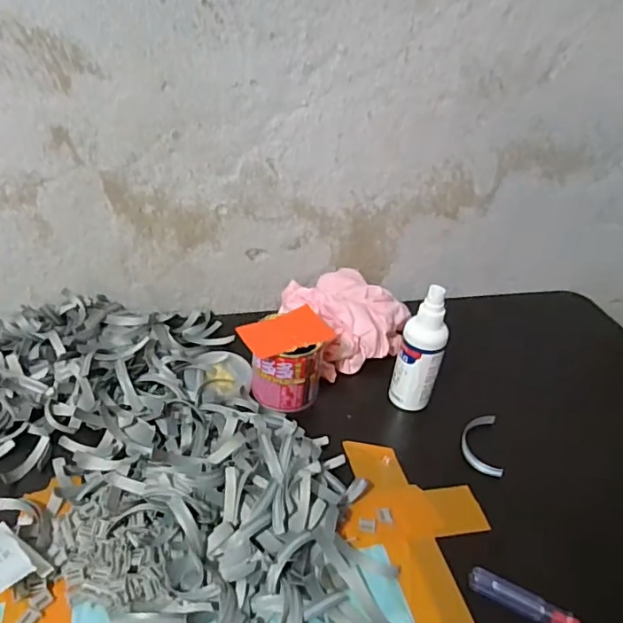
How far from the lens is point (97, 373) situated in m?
0.49

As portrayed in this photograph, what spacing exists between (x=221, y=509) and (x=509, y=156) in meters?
0.48

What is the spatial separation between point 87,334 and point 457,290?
45.5cm

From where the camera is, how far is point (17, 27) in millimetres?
433

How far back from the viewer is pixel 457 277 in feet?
2.31

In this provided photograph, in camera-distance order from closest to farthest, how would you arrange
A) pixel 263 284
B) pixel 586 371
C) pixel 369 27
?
pixel 369 27, pixel 263 284, pixel 586 371

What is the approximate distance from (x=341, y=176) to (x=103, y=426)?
13.47 inches

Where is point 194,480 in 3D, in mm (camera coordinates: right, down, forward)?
(-89, 129, 405)

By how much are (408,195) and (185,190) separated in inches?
9.59

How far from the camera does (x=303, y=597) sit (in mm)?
359

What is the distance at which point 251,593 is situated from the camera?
1.180 feet

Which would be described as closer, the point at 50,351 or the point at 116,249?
the point at 50,351

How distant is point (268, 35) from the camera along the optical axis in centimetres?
48.3

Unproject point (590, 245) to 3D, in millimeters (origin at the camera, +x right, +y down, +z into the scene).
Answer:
(366, -85, 736)

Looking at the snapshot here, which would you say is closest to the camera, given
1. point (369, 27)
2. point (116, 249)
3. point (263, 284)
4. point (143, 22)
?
point (143, 22)

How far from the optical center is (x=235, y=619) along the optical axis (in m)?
0.34

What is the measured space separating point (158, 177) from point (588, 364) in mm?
585

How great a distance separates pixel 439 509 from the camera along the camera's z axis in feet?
1.45

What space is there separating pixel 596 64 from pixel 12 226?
0.61m

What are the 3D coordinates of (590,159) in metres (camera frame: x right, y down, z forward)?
(0.317, -0.172, 0.641)

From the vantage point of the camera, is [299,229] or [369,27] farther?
[299,229]

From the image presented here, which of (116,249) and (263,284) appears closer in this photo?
(116,249)

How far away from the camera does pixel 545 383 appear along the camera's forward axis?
0.76 m
